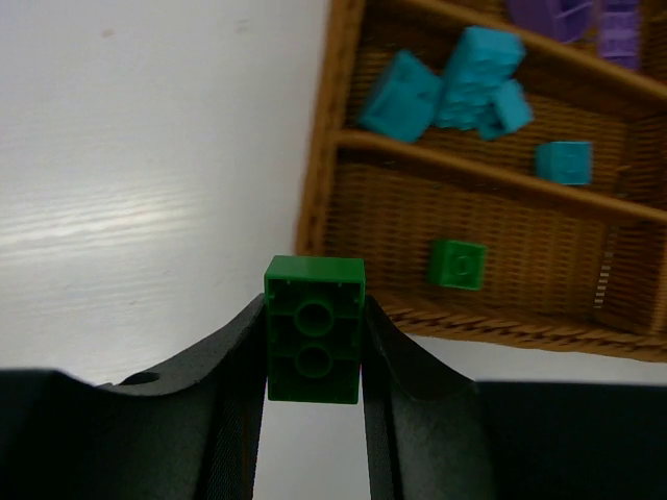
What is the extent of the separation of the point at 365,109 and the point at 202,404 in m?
0.224

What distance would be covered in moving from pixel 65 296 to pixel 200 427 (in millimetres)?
239

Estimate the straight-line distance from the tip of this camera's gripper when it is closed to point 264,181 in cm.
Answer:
15.0

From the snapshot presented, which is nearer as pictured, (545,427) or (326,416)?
(545,427)

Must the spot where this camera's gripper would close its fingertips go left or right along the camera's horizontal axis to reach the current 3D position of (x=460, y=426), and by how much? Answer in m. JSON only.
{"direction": "right", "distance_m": 0.019}

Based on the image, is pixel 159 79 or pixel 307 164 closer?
pixel 307 164

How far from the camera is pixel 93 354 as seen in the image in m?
0.261

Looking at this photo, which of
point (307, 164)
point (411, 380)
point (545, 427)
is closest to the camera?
point (545, 427)

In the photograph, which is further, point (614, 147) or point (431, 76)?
point (614, 147)

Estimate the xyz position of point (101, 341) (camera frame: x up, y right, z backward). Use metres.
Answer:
(-0.057, -0.149, -0.261)

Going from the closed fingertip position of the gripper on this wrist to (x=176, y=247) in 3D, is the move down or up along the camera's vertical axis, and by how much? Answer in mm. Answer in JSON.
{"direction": "up", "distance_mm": 21}

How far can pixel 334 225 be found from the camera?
11.03 inches

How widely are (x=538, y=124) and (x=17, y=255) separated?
14.46 inches

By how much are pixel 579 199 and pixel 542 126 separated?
77mm

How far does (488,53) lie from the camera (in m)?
0.231

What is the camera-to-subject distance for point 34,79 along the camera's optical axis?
242 mm

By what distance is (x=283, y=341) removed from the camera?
129 mm

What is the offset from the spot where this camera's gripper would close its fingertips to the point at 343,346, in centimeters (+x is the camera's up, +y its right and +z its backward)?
(-1.2, 1.0, 2.1)

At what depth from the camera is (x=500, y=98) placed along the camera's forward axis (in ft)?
0.864

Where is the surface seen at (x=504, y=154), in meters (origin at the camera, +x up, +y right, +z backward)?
(0.073, 0.129, -0.302)

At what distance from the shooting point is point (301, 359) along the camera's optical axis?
130mm

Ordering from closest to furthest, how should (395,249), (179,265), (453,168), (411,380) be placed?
(411,380) → (453,168) → (179,265) → (395,249)

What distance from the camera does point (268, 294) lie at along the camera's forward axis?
123mm

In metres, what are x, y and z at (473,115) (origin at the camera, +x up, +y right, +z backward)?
(0.093, 0.095, -0.273)

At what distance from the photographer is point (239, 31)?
0.266m

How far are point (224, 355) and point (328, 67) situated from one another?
0.593 ft

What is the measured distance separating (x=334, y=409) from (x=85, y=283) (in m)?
0.190
